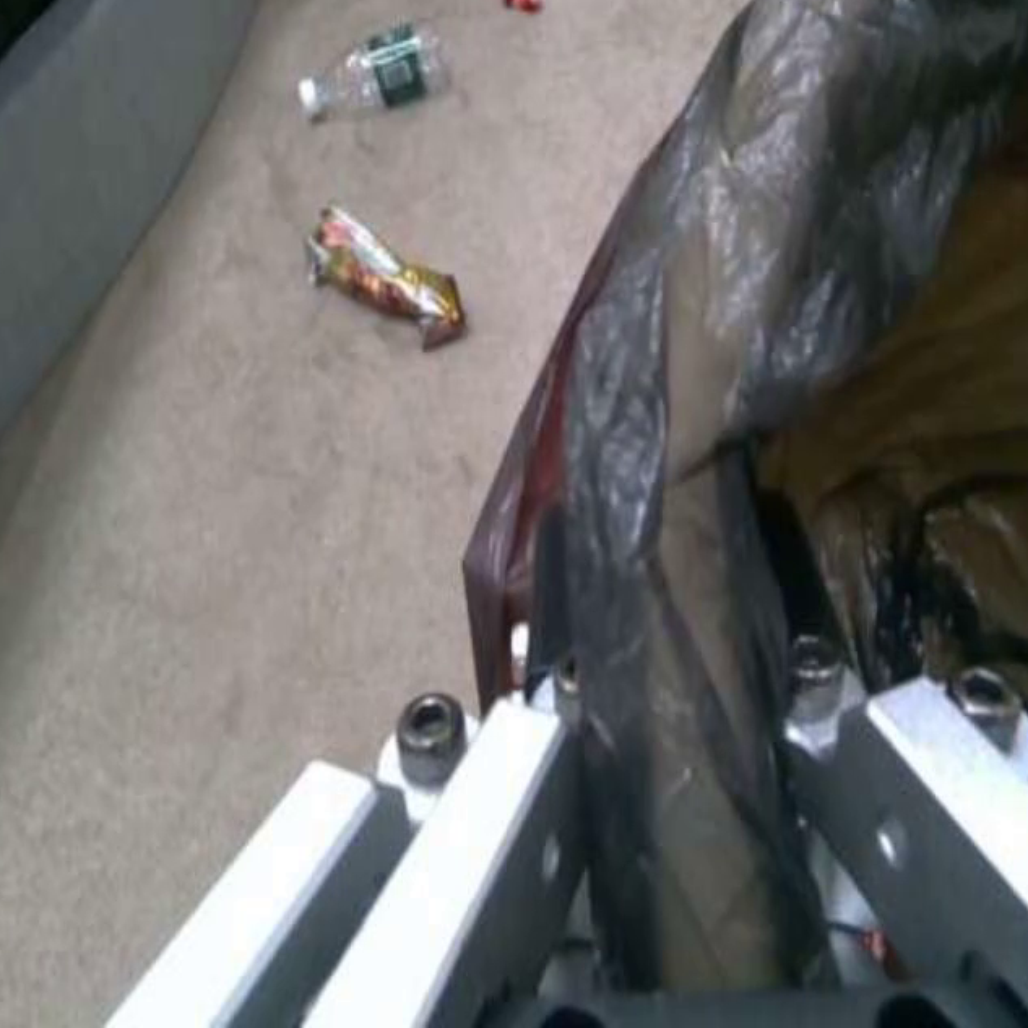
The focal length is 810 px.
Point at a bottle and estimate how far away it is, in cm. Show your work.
Pixel: (398, 67)
Endpoints: (300, 103), (443, 48)
Size in the image = √((443 - 300)² + (103 - 48)²) = 153 px
Physical size ≈ 19.2 cm
Distance from the camera = focal length · physical size / size in the image = 810 · 19.2 / 153 = 101.6 cm
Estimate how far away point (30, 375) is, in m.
0.780
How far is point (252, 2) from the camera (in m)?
1.197
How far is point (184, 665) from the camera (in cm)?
61.8
